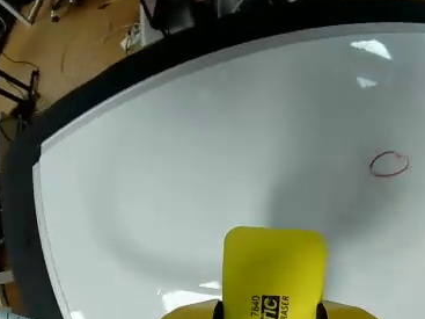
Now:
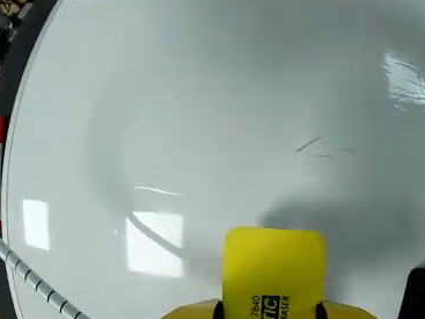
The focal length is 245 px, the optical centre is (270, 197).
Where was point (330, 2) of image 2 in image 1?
[385, 185]
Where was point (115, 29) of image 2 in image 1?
[167, 292]
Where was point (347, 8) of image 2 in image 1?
[401, 183]
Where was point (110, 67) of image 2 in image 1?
out of view
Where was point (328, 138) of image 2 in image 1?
out of view
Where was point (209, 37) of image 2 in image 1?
hidden
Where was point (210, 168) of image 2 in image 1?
out of view
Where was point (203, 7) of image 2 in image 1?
hidden
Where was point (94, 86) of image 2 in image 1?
out of view
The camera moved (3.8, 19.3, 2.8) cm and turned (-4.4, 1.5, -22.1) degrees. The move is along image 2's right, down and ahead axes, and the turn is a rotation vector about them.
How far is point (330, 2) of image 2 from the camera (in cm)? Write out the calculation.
Same point in image 1: (385, 185)
Lens distortion: too large to triangulate
Depth: about 16.9 cm
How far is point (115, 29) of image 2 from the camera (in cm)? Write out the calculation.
Same point in image 1: (167, 292)
Lens distortion: too large to triangulate
Depth: about 16.2 cm
